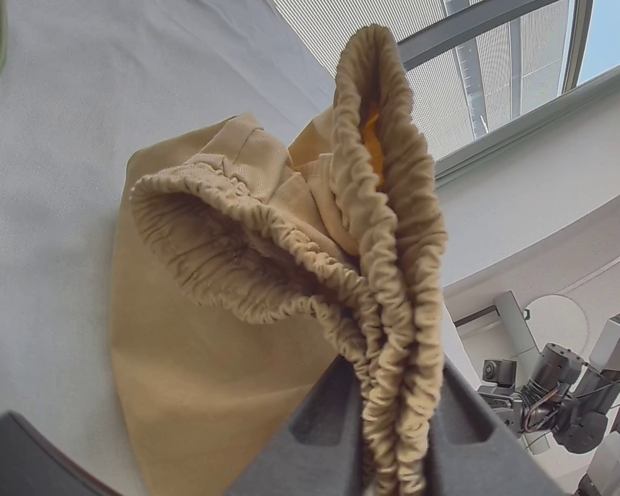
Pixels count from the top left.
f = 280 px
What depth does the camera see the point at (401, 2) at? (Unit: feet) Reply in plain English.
Approximately 3.0 feet.
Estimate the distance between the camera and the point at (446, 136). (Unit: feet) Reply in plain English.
Roughly 5.5 feet from the viewpoint.
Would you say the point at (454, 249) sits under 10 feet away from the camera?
yes
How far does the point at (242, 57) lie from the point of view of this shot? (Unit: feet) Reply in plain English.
Approximately 1.4 feet.
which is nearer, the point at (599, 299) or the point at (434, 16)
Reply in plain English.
Looks like the point at (434, 16).
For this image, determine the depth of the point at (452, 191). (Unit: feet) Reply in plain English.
Close to 6.2 feet.
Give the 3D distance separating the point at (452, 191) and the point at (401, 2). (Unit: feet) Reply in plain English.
roughly 4.6 feet
